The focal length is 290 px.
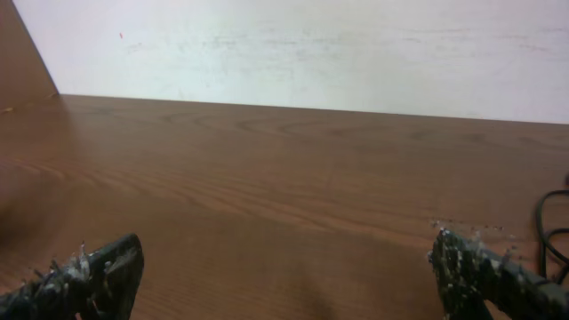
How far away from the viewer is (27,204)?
1.357ft

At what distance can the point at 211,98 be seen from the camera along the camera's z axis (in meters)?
0.707

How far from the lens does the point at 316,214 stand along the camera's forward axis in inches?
13.68

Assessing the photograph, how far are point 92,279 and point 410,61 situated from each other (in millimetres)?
565

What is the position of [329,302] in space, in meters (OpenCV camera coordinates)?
(0.042, 0.127, 0.253)

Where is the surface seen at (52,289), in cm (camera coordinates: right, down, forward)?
(-5.2, 3.0, 6.5)

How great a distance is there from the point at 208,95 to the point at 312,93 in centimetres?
26.2

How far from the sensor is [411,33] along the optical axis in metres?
0.496

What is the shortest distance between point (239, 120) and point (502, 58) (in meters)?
0.479

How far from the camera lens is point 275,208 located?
363 mm

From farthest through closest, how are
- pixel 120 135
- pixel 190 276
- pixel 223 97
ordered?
1. pixel 223 97
2. pixel 120 135
3. pixel 190 276

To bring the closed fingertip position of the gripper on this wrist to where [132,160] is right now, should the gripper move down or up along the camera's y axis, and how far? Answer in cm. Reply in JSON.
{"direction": "up", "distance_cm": 3.2}

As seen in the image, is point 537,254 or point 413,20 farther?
point 413,20

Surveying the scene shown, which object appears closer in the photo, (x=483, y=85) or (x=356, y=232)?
(x=356, y=232)

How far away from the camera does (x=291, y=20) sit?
55.3 centimetres

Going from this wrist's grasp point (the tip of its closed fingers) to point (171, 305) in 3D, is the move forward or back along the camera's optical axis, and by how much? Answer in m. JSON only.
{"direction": "forward", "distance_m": 0.169}

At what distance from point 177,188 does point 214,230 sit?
0.112m

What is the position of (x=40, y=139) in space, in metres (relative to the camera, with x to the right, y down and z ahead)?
(-0.519, -0.042, 0.614)

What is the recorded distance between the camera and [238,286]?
0.900ft

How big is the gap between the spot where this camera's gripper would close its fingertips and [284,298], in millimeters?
190

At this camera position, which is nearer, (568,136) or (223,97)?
(568,136)

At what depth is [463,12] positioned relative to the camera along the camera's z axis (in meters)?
0.458

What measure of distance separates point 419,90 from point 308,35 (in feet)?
0.764

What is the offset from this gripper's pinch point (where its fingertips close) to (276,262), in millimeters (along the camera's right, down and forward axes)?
(-6, 71, 200)

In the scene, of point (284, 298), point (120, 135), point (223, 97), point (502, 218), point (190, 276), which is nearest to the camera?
point (284, 298)

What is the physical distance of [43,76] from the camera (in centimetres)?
88.1

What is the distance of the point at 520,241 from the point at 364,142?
24.5cm
